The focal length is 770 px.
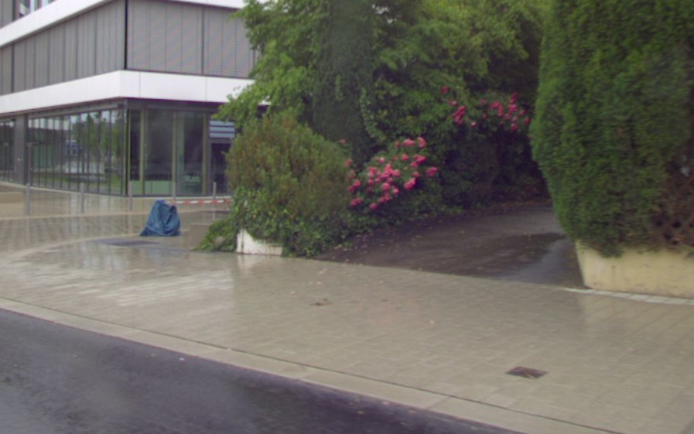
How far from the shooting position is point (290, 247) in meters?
11.2

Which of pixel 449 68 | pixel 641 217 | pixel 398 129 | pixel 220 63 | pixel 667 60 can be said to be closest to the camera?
pixel 667 60

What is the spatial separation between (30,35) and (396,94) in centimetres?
3460

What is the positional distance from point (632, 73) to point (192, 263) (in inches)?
249

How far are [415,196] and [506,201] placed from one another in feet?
11.6

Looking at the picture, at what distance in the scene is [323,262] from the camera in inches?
443

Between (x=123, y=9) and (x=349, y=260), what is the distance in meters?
24.3

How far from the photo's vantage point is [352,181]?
39.7 feet

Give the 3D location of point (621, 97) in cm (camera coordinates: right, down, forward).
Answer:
(262, -112, 759)

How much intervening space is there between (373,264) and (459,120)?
14.5ft

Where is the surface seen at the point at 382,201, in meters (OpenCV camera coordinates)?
(0.55, -0.25, 12.45)

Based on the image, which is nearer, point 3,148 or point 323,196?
point 323,196

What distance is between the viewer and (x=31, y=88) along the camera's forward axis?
4267 cm

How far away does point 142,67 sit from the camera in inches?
1260

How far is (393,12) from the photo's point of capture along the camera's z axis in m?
14.4

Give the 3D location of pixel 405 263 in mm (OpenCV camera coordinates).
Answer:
(745, 584, 10375)

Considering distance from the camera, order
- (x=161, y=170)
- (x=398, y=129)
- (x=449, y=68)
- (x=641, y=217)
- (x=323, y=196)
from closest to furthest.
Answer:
(x=641, y=217), (x=323, y=196), (x=398, y=129), (x=449, y=68), (x=161, y=170)

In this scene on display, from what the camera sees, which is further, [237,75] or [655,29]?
[237,75]

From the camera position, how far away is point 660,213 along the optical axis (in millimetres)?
7966

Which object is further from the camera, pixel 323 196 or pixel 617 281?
pixel 323 196

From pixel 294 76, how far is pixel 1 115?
130 ft

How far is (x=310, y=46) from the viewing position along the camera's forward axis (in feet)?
47.8

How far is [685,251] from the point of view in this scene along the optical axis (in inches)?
314
